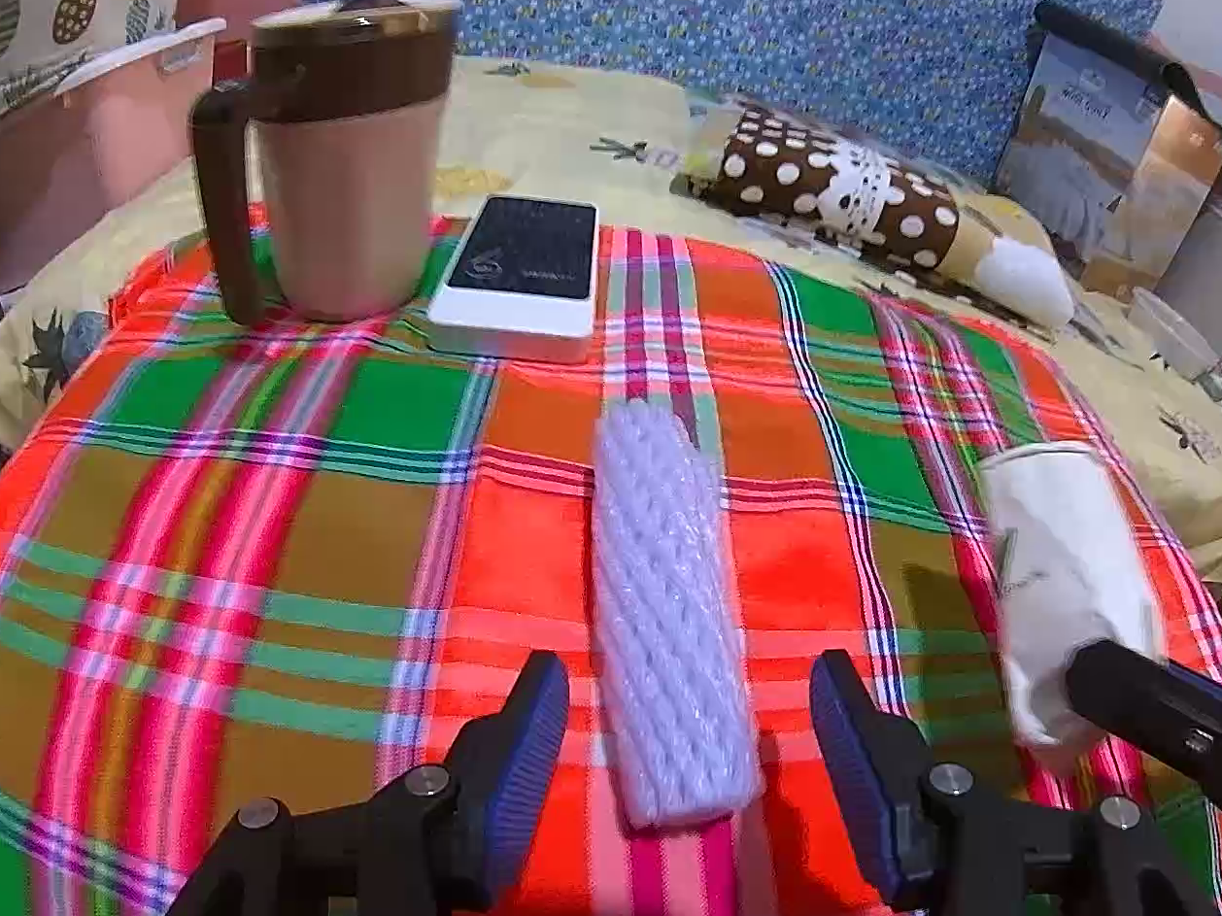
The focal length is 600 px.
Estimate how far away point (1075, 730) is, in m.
0.12
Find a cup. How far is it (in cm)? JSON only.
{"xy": [1060, 576], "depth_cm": 13.1}
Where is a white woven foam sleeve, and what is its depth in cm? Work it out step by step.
Location: (665, 605)
Opposite edges: (594, 621), (735, 603)
Size in the image = √((735 − 594)² + (621 − 603)²) = 142 px
Actual size ≈ 3.5 cm
Distance = focal length × actual size / size in the image = 600 × 3.5 / 142 = 14.8 cm
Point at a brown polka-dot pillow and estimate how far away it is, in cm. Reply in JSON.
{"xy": [836, 197], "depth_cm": 57.7}
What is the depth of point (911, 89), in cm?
102.2
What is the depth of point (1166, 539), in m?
0.26
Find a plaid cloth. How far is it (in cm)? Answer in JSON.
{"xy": [214, 508], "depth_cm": 13.9}
